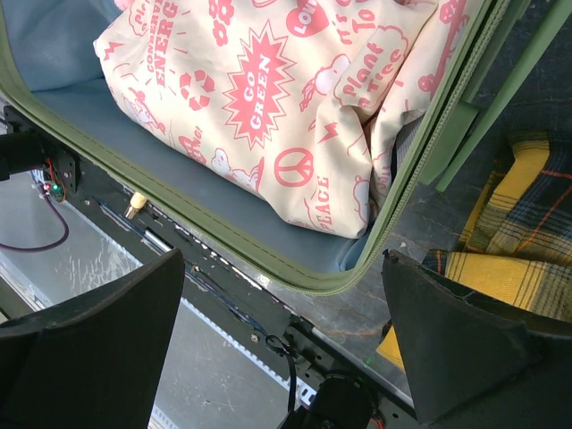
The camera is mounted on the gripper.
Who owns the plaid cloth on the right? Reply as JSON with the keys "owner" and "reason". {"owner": null, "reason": "I can't tell who owns it from a photo."}
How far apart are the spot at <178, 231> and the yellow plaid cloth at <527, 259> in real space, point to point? approximately 0.393 meters
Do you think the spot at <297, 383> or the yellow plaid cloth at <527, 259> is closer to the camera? the yellow plaid cloth at <527, 259>
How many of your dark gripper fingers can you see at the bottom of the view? Two fingers.
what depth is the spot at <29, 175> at approximately 0.650 meters
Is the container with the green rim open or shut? It is open, with printed fabric visible inside.
